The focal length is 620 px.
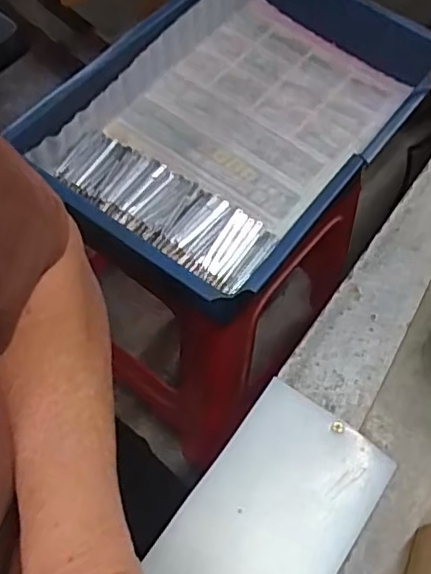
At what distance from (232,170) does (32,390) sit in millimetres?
410

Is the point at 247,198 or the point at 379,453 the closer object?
the point at 379,453

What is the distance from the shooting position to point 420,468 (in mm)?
375

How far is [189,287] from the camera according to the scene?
528 mm

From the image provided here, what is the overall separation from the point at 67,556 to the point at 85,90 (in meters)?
0.49

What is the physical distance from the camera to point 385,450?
1.233 feet

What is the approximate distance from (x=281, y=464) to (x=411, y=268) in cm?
17.3

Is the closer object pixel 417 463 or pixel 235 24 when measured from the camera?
pixel 417 463

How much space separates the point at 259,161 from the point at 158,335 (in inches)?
17.75

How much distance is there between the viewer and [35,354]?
30.9 centimetres

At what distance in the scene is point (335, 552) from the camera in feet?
1.13

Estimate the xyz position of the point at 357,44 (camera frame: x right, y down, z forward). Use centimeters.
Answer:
(16.1, -27.4, 70.8)

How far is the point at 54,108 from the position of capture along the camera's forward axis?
0.61 metres

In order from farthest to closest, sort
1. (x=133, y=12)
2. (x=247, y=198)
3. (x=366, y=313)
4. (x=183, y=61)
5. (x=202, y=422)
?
1. (x=133, y=12)
2. (x=202, y=422)
3. (x=183, y=61)
4. (x=247, y=198)
5. (x=366, y=313)

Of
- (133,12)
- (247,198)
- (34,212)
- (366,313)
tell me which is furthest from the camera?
(133,12)

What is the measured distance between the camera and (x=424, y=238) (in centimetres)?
45.2

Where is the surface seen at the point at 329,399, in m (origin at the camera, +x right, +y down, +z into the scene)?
(0.073, 0.073, 0.392)

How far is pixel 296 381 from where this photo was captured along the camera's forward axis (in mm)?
396

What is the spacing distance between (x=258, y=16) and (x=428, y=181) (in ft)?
1.23

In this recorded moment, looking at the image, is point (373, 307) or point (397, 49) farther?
point (397, 49)

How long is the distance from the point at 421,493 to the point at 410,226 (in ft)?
0.64

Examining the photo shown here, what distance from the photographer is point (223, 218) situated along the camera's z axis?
1.962 ft

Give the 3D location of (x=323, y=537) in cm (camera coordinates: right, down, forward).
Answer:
(6.2, 14.4, 34.6)
